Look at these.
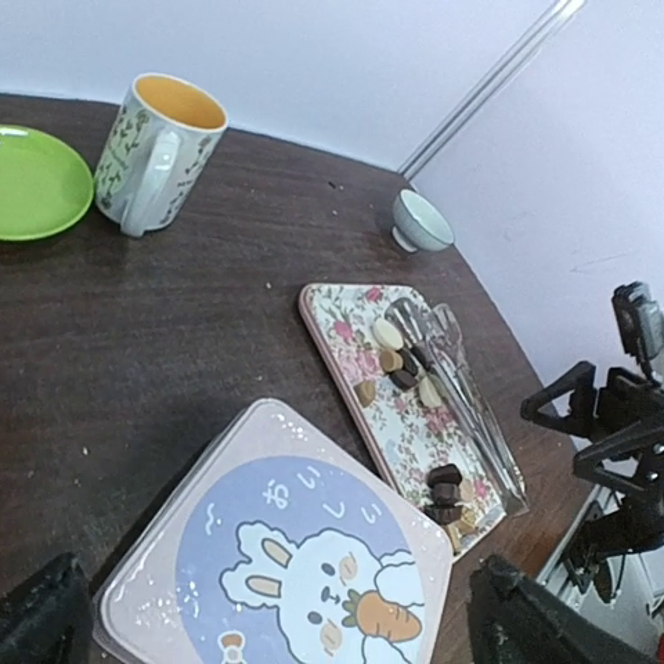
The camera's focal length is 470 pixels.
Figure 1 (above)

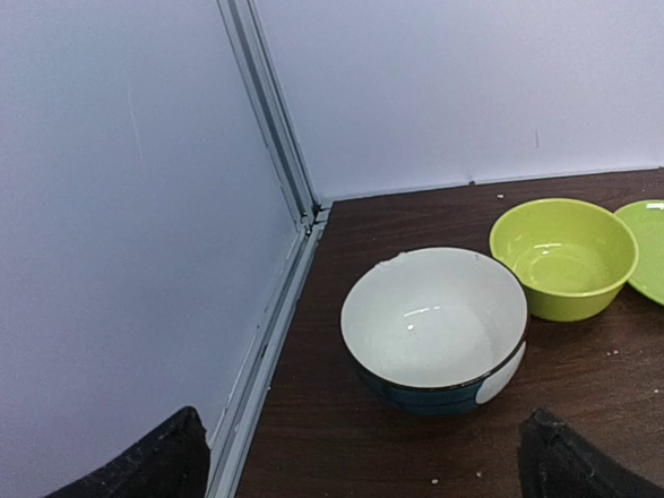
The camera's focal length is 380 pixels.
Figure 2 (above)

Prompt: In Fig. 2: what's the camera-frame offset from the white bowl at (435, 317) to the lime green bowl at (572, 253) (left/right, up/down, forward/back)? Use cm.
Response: right: 12.6, up: 4.1, forward: 3.1

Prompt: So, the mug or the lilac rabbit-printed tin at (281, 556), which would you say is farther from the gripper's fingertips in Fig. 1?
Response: mug

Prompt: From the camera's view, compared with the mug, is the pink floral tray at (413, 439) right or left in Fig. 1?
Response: right

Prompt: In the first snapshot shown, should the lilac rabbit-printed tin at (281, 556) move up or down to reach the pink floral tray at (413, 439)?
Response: up

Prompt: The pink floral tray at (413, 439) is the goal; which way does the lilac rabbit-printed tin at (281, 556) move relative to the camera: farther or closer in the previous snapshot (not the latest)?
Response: farther

